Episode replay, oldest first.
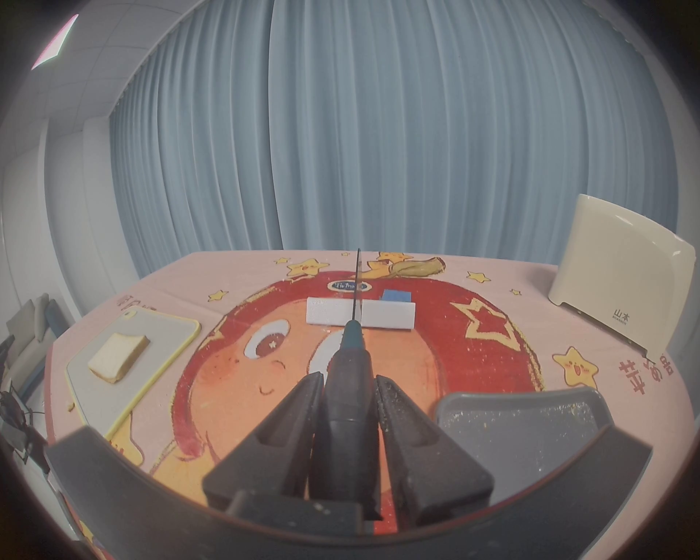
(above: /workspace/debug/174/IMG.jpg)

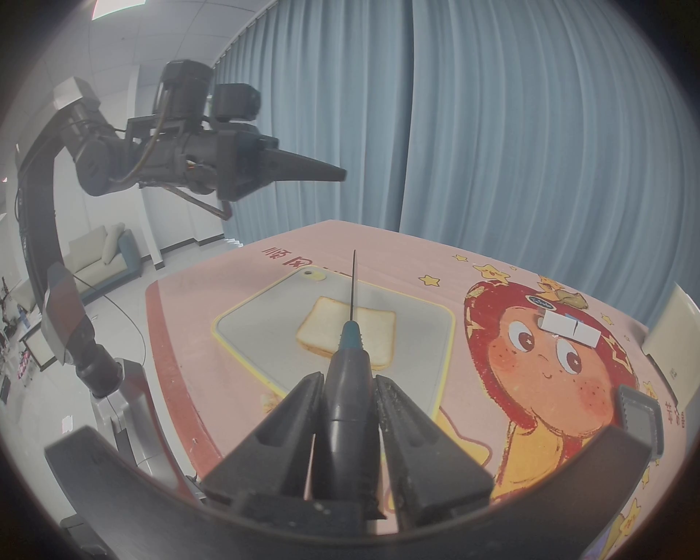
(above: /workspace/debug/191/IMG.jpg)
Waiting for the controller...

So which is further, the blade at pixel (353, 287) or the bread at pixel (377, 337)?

The blade.

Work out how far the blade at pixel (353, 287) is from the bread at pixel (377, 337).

10.1 cm.

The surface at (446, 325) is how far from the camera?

20.9 cm.

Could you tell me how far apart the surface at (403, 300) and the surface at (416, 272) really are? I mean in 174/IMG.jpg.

9.2 cm.

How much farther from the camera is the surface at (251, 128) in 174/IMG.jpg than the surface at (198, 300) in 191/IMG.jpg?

49.7 cm.

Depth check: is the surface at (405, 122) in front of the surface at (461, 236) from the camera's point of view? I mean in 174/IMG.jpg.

Yes.

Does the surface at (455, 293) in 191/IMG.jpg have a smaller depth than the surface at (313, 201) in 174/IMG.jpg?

Yes.

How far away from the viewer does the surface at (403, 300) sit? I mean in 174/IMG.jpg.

23.4 cm.

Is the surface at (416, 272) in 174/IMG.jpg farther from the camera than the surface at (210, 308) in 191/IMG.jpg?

Yes.

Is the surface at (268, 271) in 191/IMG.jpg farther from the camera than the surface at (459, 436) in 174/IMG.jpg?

Yes.

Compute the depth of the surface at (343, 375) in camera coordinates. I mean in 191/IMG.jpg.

7.4 cm.

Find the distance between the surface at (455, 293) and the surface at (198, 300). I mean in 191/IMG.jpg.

39.2 cm.

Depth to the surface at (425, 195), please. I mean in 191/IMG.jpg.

86.2 cm.

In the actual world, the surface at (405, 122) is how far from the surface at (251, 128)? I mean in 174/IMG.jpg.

74.7 cm.

